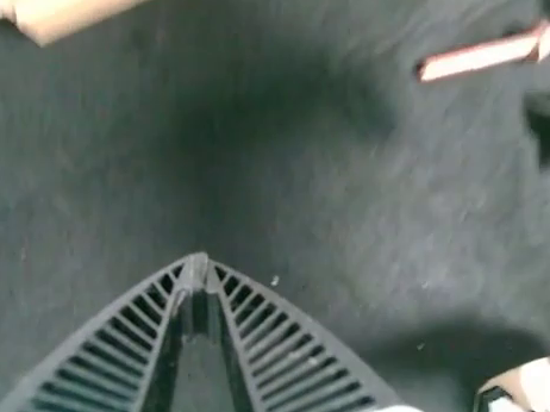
pixel [413, 136] distance from pixel [536, 336] (inches) ... 5.2
range pixel [225, 181] to pixel [44, 123] (inches) ... 3.9
sensor-to-pixel [413, 136] distance (inches) ... 11.8
pixel [225, 181] depth (inches) ... 11.3
distance camera to pixel [275, 337] (inches) ... 3.9
